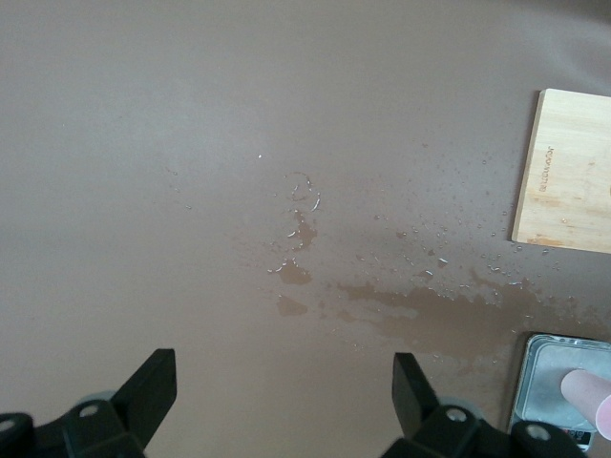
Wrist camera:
distance from camera to the point at (154,33)? Roughly is fine. Write numbers in words.
Five hundred forty-seven millimetres.
Give the pixel coordinates of the cup.
(590,397)
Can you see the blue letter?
No.
